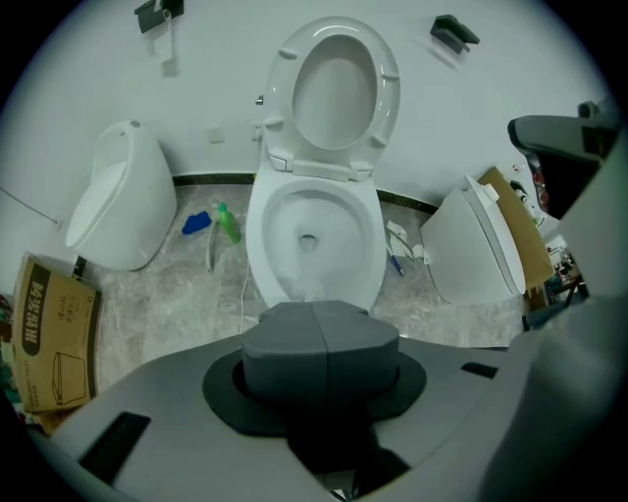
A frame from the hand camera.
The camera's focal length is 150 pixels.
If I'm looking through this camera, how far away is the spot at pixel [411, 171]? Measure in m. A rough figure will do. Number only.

0.77

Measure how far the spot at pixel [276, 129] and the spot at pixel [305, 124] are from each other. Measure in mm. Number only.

86

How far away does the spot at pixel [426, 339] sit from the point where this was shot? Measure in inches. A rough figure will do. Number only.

25

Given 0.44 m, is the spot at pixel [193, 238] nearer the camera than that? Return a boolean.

False

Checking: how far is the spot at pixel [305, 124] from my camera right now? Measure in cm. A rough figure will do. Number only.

34

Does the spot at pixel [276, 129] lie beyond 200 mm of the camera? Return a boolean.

True

